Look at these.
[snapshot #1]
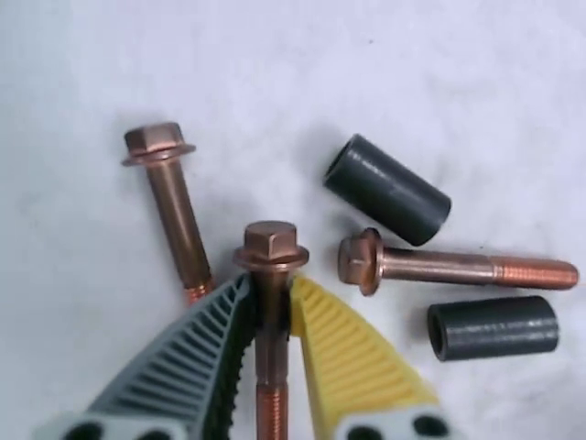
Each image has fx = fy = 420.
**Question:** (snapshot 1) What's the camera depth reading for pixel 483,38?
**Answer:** 110mm, roughly.

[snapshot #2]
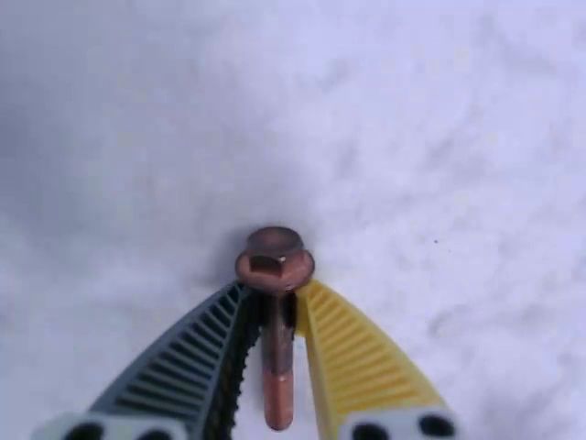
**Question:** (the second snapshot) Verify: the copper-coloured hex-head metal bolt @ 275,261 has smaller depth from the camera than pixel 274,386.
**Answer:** Yes

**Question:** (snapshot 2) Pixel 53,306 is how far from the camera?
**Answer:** It's 118mm away.

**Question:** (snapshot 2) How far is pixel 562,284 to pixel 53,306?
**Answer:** Approximately 138mm.

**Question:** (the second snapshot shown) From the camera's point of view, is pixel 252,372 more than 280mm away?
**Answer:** No

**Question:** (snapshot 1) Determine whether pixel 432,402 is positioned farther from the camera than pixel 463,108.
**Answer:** No

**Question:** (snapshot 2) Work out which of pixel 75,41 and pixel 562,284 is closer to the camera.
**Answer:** The closer one is pixel 75,41.

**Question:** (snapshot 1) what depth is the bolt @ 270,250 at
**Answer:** Roughly 106mm from the viewpoint.

